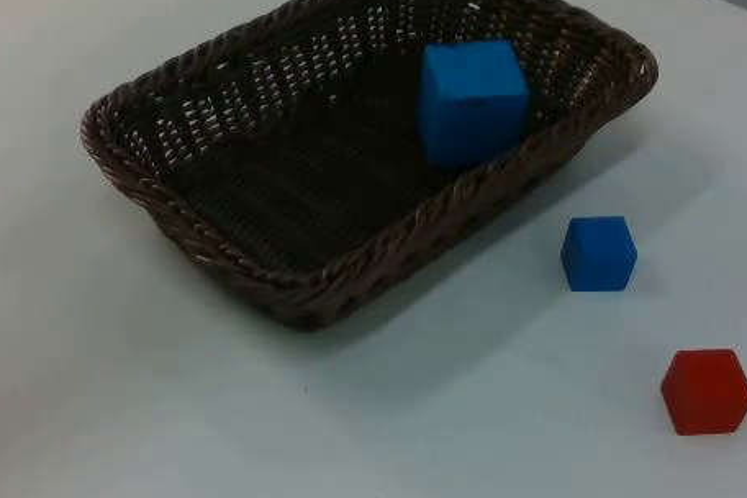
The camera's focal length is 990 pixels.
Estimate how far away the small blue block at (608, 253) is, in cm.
52.2
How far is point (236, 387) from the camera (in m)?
0.498
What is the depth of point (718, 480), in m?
0.461
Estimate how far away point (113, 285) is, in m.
0.547
